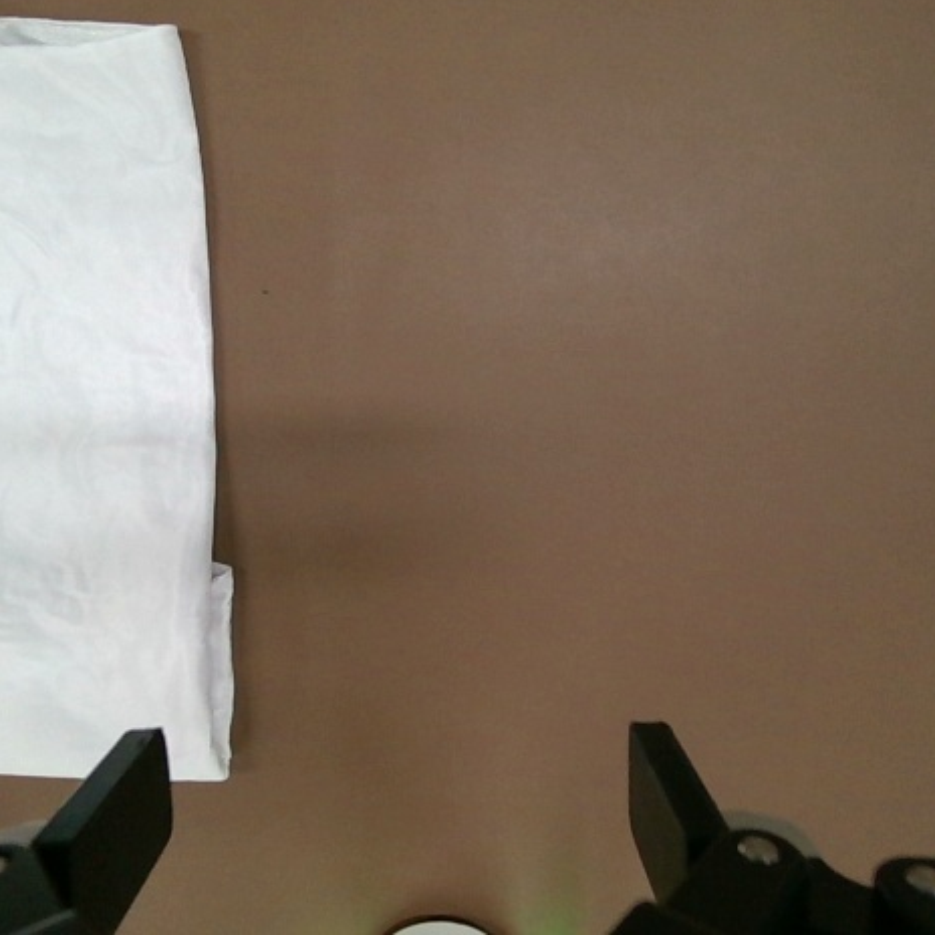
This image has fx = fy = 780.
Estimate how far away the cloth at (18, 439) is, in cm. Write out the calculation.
Real span ~ 59.9 cm
Edges: (18, 21), (18, 774)
Apparent span = 774 - 21 = 753 px
Distance = focal length * real span / apparent span = 780 * 59.9 / 753 = 62.0 cm
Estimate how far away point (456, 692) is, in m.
0.66
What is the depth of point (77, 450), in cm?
62.2
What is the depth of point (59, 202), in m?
0.59
